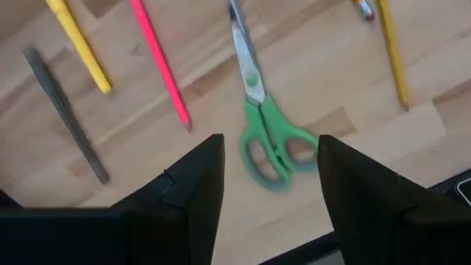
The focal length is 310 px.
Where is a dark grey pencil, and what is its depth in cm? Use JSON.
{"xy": [65, 115], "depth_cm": 27.8}
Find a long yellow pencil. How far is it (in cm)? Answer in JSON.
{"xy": [382, 15], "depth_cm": 24.3}
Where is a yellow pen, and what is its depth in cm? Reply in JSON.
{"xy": [62, 15], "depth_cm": 24.0}
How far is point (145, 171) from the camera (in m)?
0.307
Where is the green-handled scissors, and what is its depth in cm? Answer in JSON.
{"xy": [260, 109], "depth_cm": 27.4}
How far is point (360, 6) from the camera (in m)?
0.238
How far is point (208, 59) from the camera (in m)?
0.261
